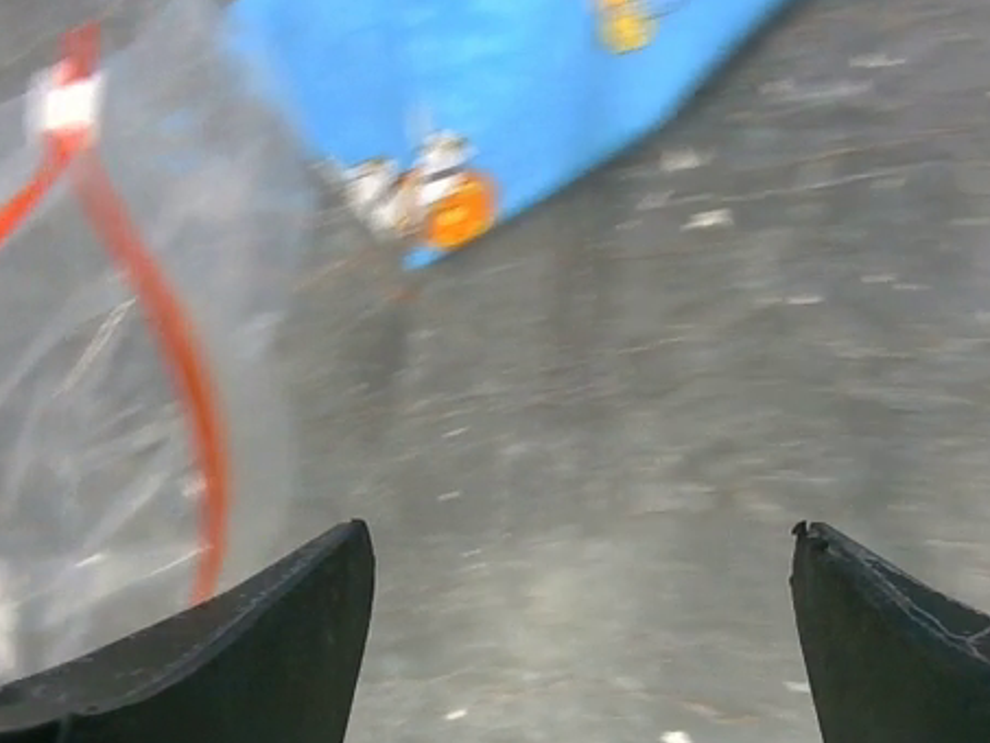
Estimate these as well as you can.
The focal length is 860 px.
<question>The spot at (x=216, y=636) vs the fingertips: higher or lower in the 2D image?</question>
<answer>Lower</answer>
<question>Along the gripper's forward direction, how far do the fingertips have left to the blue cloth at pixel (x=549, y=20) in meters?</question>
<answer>About 0.241 m</answer>
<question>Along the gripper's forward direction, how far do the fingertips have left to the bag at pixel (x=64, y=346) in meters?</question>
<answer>About 0.224 m</answer>
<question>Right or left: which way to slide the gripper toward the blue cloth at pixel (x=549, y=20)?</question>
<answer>Left</answer>
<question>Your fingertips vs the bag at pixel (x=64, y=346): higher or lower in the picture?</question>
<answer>Lower</answer>
